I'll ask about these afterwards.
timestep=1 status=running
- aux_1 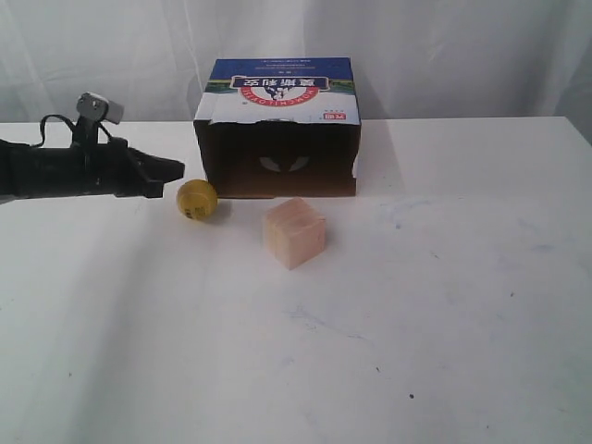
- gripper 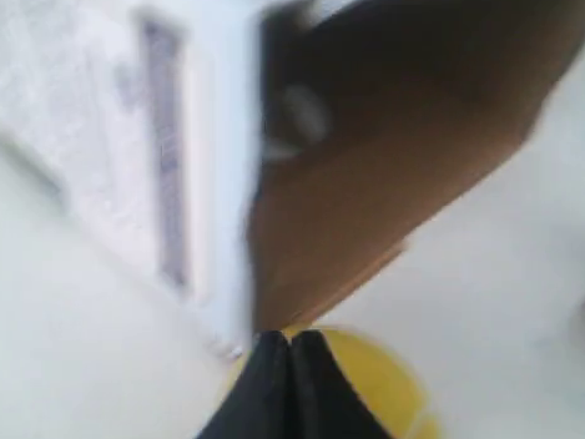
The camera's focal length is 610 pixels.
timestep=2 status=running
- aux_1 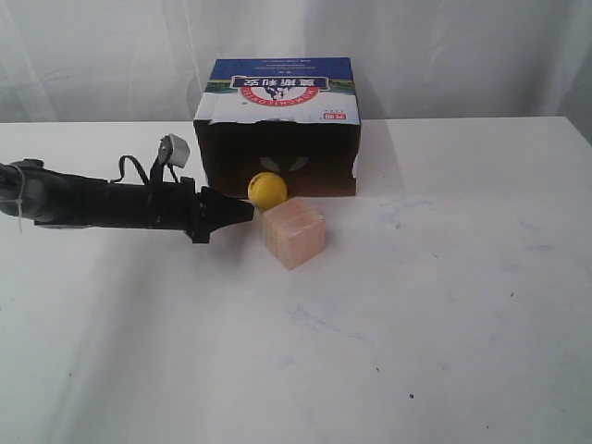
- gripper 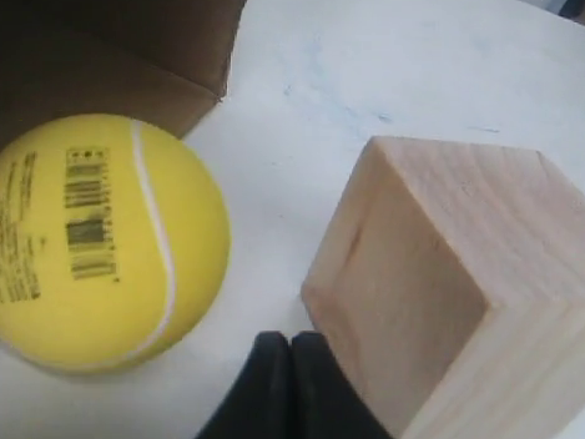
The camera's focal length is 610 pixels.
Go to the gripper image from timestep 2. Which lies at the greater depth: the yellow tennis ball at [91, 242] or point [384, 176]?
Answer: I'd go with point [384, 176].
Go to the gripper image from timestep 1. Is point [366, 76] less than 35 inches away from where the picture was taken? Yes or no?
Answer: yes
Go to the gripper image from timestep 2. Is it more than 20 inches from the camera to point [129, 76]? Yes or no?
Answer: no
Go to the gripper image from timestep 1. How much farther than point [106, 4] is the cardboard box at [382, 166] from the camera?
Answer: Roughly 6.7 inches.
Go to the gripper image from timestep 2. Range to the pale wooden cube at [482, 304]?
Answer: The pale wooden cube at [482, 304] sits about 4.9 inches away.
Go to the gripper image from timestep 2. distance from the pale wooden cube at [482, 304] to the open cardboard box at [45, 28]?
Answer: Around 9.6 inches.
